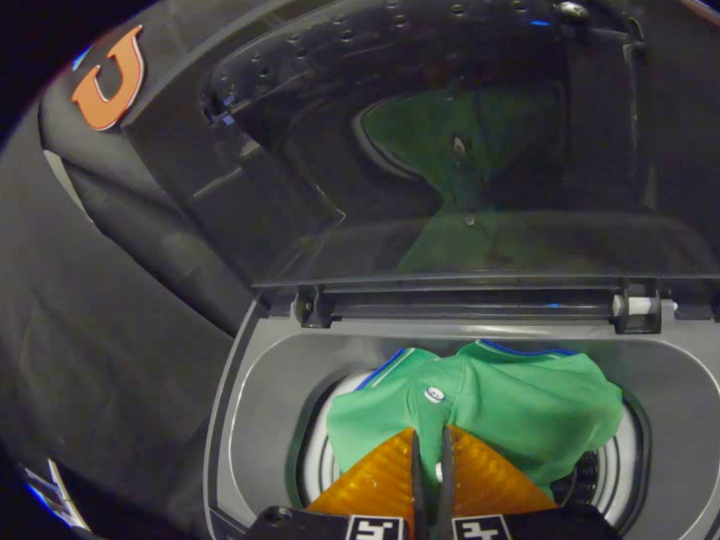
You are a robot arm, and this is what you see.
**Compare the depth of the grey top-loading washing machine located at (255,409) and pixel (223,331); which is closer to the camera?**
The grey top-loading washing machine located at (255,409).

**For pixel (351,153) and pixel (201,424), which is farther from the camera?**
Pixel (201,424).

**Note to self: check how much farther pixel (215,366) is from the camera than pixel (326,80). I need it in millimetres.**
About 857 mm.

